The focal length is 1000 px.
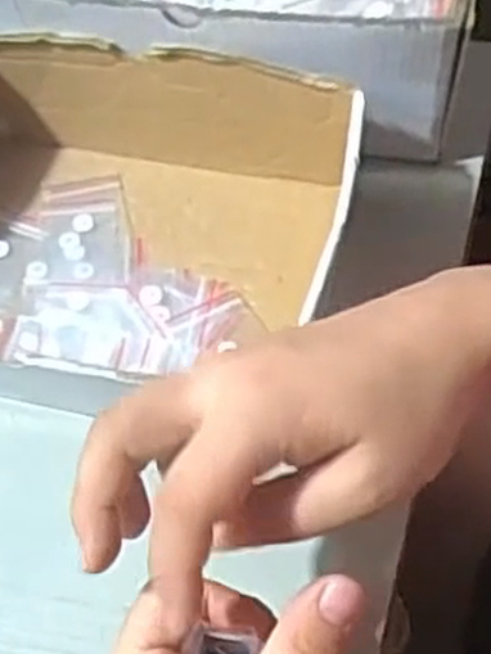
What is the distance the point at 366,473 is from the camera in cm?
29.8

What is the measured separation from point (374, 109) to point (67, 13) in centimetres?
15.3

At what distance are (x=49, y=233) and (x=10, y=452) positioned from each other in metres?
0.122

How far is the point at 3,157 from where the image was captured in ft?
1.772

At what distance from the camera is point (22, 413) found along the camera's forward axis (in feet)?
1.525

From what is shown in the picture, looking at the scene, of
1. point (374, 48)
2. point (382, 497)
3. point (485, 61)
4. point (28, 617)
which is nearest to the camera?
point (382, 497)

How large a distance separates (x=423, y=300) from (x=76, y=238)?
0.238 m

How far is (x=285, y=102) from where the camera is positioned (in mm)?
492

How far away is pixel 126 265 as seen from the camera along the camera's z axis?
0.502 meters

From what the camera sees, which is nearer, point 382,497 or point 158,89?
point 382,497

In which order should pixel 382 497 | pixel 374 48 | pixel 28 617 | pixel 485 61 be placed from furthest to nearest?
pixel 485 61 → pixel 374 48 → pixel 28 617 → pixel 382 497

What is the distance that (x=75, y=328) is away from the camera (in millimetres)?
474

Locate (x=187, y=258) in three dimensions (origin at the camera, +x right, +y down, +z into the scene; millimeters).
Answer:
(-30, -34, 505)

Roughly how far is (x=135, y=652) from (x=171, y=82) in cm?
29.4

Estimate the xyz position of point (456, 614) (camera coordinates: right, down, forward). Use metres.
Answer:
(0.131, 0.178, 0.610)

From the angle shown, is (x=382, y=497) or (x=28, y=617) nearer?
(x=382, y=497)

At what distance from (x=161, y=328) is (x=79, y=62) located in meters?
0.141

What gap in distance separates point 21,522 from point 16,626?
0.158 feet

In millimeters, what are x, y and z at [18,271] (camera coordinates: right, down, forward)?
(-115, -28, 503)

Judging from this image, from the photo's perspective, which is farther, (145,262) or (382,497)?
(145,262)

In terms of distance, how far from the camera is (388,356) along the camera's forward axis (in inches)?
12.04

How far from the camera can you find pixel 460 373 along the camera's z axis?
1.016ft

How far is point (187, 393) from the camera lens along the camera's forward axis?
312 millimetres
